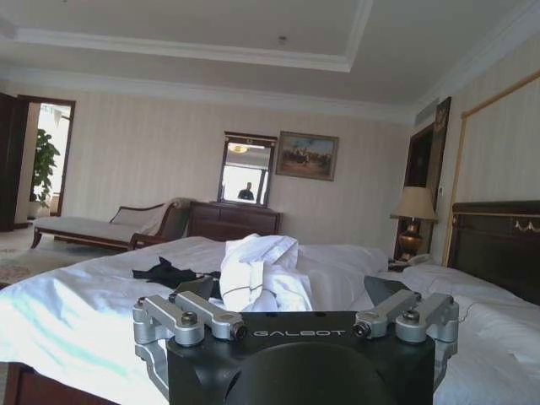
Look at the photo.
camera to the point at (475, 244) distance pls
That's 2.32 m.
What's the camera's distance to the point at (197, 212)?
About 4.13 m from the camera.
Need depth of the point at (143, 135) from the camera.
4.66 m or so.
